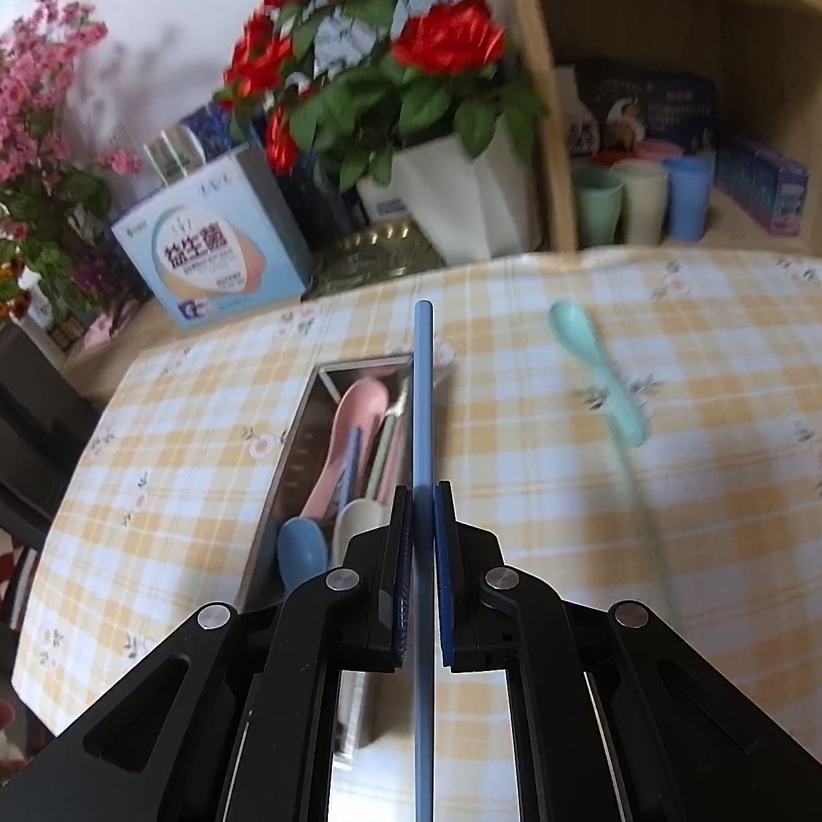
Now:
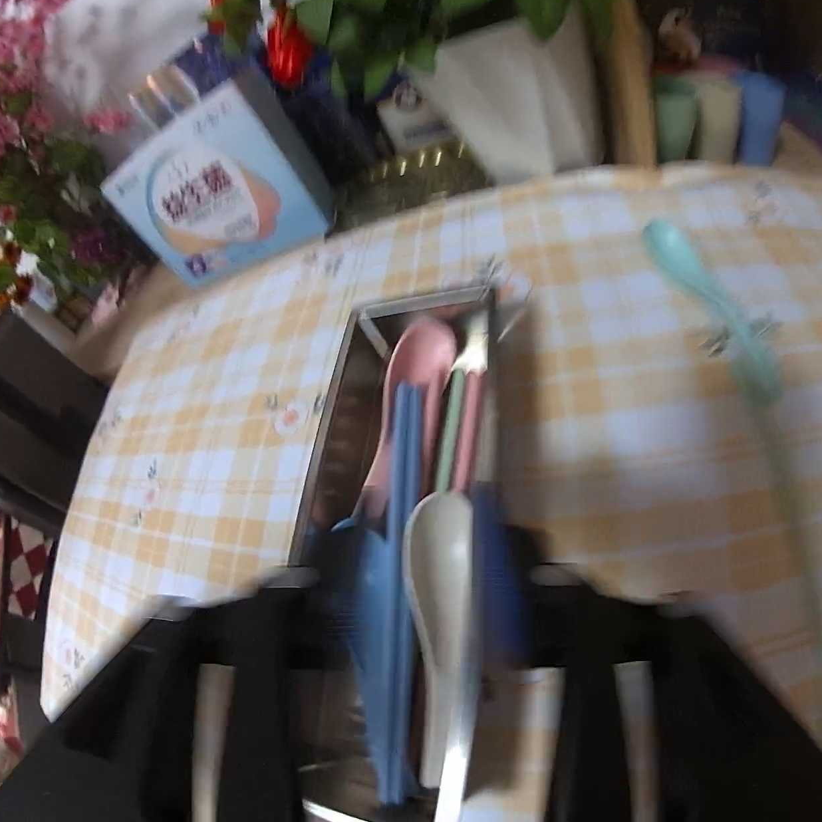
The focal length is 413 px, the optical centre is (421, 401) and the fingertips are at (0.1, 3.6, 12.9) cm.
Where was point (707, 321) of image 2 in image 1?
[590, 383]
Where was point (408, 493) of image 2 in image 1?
[341, 503]
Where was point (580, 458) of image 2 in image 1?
[472, 485]
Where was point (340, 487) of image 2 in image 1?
[294, 497]
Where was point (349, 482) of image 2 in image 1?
[301, 494]
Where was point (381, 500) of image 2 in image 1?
[322, 508]
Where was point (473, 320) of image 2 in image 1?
[405, 379]
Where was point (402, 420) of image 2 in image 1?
[342, 452]
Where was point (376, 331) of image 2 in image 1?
[331, 382]
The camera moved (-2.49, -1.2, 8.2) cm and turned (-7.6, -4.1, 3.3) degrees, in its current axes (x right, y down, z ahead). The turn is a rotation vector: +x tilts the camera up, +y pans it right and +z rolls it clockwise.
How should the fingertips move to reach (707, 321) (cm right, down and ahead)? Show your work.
Match in image 1: (590, 383)
Lens distortion: too large to triangulate
Depth by eye ≈ 20.8 cm
Right of the camera ≈ 17.8 cm
Down from the camera ≈ -5.0 cm
From the fingertips = (right, down, depth) - fingertips = (17.8, -5.0, 20.8) - (0.1, 3.6, 12.9) = (17.7, -8.6, 7.9) cm
If I closed now, would that point be between the fingertips? no
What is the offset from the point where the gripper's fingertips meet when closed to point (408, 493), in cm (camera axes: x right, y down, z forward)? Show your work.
Match in image 1: (341, 503)
Lens distortion: too large to triangulate
Depth by eye ≈ 20.2 cm
Right of the camera = (x - centre x) * depth / focal length = (408 - 421) * 20.2 / 413 = -0.6 cm
Down from the camera = (y - centre y) * depth / focal length = (493 - 401) * 20.2 / 413 = 4.5 cm
From the fingertips = (right, down, depth) - fingertips = (-0.6, 4.5, 20.2) - (0.1, 3.6, 12.9) = (-0.7, 0.9, 7.3) cm
If I closed now, would that point be between the fingertips? no
